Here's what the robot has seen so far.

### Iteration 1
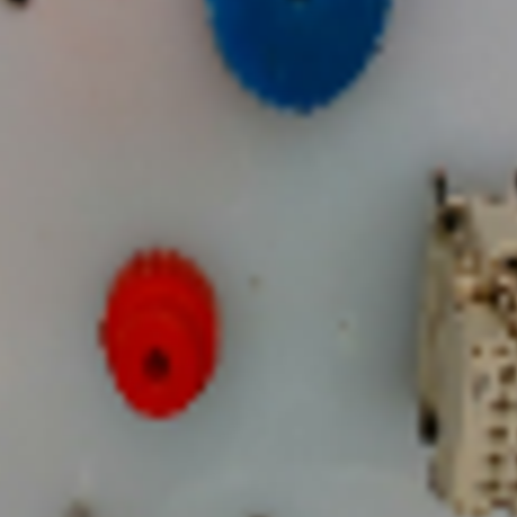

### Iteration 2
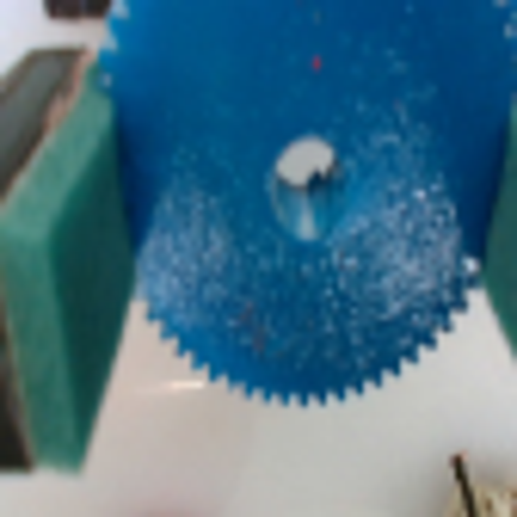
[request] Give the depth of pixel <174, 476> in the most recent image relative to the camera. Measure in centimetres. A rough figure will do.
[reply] 34
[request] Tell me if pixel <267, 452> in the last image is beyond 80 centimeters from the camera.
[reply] No
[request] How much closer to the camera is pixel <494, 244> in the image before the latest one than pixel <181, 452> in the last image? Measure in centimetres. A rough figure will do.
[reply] 7
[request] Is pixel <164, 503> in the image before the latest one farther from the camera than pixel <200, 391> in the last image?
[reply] Yes
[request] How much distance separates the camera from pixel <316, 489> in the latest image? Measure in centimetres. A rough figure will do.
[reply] 34
